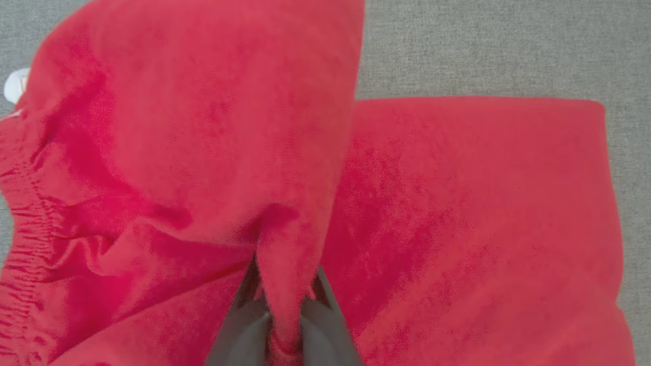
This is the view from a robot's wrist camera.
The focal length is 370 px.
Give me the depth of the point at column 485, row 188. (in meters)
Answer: Approx. 0.173 meters
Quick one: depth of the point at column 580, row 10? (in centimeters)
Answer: Approx. 20.6 centimeters
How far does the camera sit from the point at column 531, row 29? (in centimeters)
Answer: Approx. 19.9 centimeters
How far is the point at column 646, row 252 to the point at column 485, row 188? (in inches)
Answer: Approx. 3.6 inches
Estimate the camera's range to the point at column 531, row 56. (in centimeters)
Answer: Approx. 19.5 centimeters
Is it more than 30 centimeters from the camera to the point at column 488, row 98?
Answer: No
